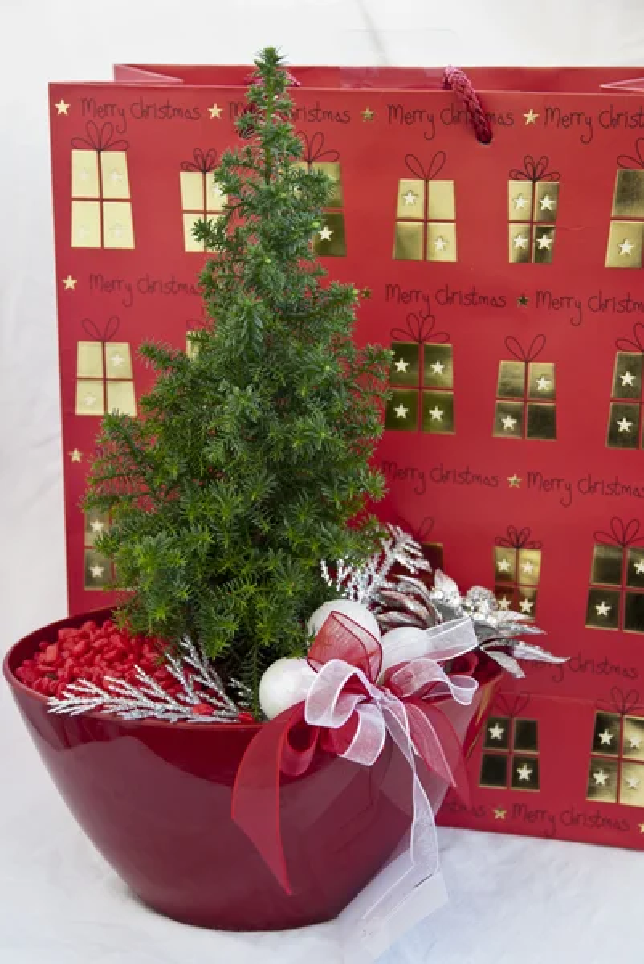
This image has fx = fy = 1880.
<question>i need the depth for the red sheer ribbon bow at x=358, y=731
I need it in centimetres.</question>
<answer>94.0 cm.</answer>
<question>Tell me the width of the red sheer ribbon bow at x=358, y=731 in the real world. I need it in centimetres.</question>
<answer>12.6 cm.</answer>
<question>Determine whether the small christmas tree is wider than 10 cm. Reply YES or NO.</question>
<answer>YES.</answer>
